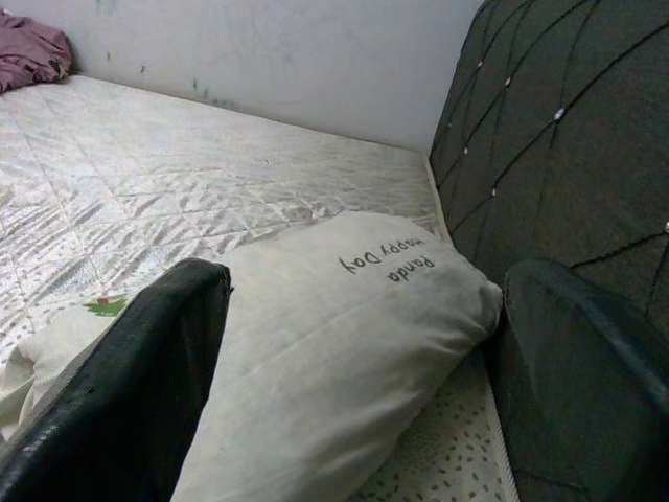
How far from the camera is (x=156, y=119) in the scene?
124.7cm

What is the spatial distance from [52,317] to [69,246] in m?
0.169

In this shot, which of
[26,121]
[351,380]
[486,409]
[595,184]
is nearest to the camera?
[351,380]

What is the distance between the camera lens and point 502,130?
793mm

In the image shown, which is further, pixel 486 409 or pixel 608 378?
pixel 486 409

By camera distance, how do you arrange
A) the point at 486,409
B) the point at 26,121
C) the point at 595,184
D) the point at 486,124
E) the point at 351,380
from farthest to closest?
the point at 26,121 → the point at 486,124 → the point at 486,409 → the point at 595,184 → the point at 351,380

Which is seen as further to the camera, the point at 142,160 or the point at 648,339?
the point at 142,160

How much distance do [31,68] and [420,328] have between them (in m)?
1.433

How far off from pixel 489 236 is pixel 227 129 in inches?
34.87

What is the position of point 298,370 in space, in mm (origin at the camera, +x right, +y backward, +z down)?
(-32, -378, 109)

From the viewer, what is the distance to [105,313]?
0.424 metres

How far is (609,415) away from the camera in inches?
2.64

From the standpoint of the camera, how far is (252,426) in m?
0.331

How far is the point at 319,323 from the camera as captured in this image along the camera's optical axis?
425 mm

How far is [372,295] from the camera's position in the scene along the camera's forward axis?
0.480 metres

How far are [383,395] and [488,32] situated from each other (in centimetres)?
96.9

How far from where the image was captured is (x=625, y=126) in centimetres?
44.9

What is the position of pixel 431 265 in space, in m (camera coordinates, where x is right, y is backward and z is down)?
(0.126, -0.559, 0.023)

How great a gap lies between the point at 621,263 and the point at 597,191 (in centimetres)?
10.0

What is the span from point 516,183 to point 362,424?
0.478 meters

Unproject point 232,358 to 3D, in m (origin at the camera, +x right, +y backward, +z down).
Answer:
(-0.090, -0.374, 0.097)

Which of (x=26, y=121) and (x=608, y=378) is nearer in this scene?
(x=608, y=378)

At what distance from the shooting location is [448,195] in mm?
1063
